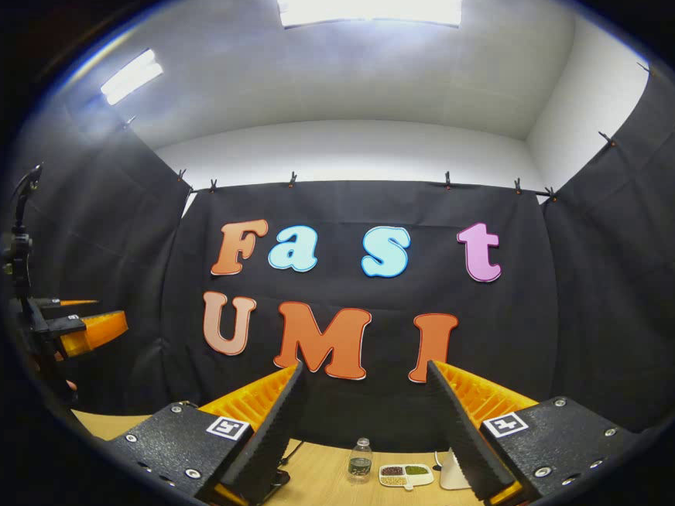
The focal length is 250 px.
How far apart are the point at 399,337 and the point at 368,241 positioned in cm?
45.0

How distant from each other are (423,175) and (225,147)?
215.2cm

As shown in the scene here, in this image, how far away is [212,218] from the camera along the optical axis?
3.806 feet

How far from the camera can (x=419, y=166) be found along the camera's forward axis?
214.7cm

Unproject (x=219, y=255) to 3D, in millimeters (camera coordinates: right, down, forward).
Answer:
(-555, 13, 1071)

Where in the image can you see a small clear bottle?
[359,459]

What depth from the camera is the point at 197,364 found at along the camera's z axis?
2.833ft

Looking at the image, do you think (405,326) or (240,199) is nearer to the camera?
(405,326)

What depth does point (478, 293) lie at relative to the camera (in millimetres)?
823

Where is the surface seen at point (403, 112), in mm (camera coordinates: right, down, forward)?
(656, -1704, 2176)

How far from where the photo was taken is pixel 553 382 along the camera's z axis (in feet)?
1.838

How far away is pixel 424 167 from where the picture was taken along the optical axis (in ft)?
7.040

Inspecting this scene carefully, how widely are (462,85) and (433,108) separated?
0.474m

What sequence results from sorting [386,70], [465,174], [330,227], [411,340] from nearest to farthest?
[411,340] < [330,227] < [386,70] < [465,174]

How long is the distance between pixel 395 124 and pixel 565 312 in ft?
8.514

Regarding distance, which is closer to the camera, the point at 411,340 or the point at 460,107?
the point at 411,340

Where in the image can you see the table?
(324, 490)

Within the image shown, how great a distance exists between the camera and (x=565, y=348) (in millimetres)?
581

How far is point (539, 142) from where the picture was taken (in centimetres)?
191.5
